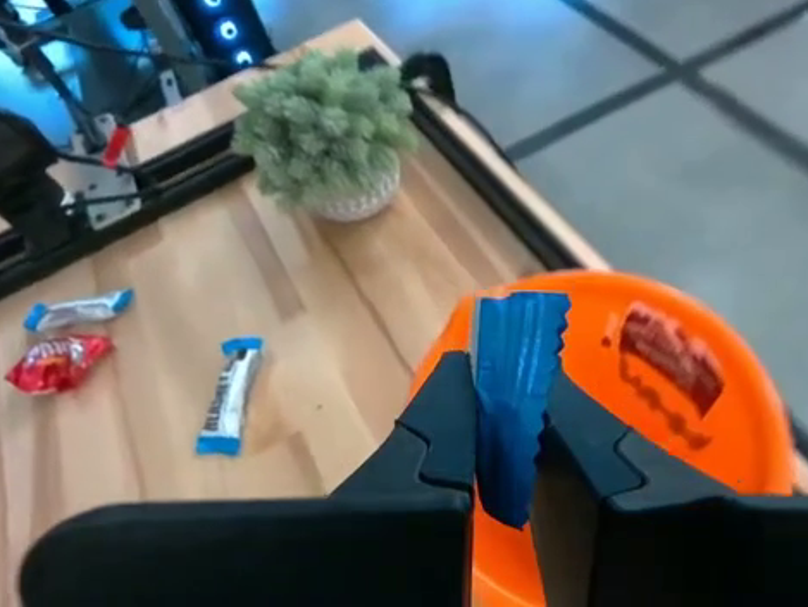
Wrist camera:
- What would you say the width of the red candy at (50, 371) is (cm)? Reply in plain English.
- That'd be about 4.6 cm.
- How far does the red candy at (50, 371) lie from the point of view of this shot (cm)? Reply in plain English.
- 46.0 cm.
